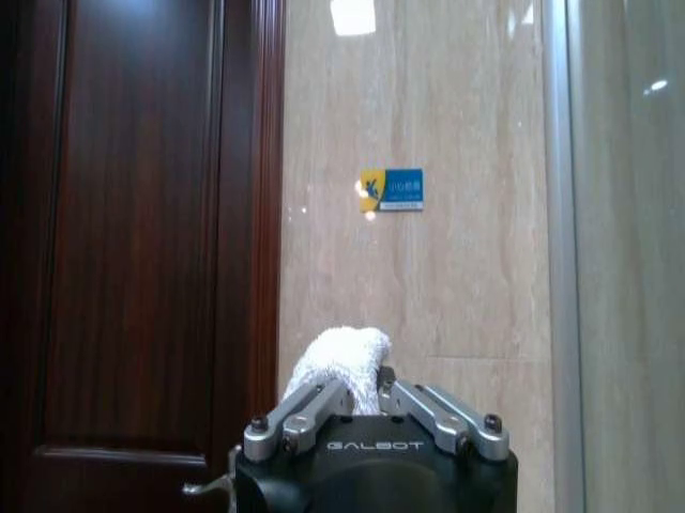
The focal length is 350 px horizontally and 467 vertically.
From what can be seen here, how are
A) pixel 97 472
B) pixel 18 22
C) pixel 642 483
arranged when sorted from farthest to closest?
pixel 18 22 > pixel 97 472 > pixel 642 483

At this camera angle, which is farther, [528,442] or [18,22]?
[18,22]

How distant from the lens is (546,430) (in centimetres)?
60.8

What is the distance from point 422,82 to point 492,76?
135 mm

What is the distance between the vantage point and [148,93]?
866 mm

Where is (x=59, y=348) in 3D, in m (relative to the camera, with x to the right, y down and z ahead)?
(-0.696, 0.164, 0.839)

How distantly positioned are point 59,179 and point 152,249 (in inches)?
11.33

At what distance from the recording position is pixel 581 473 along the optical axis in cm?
56.2

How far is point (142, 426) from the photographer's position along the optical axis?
80.4 cm

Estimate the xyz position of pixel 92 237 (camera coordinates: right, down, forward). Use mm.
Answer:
(-624, -38, 852)

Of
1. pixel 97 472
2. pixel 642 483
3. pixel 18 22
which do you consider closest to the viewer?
pixel 642 483

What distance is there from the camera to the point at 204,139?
2.752ft

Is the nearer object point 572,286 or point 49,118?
point 572,286

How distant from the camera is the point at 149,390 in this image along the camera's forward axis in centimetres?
80.9

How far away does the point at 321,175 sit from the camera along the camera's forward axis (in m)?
0.698

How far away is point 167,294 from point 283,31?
0.516 meters

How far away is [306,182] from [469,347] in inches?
15.37

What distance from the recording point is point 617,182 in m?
0.622

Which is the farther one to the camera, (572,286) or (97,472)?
(97,472)

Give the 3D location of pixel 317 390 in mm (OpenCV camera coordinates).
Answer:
(-14, 46, 164)

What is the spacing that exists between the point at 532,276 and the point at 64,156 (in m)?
1.093

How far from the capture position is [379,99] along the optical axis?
698mm

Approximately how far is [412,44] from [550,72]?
10.23 inches
